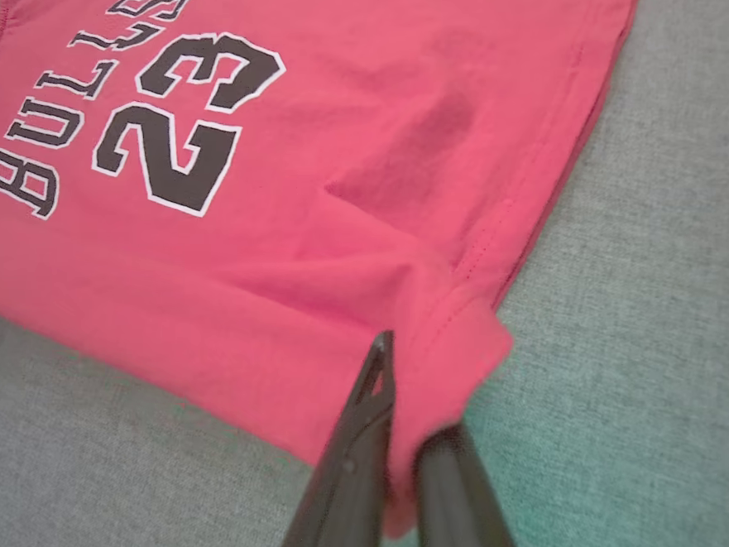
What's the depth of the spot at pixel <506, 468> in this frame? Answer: around 11.9 cm
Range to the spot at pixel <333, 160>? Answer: around 17.1 cm
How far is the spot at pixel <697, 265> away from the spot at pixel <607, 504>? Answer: around 8.4 cm
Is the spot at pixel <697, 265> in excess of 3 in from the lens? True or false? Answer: true
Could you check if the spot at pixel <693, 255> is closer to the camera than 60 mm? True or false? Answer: false
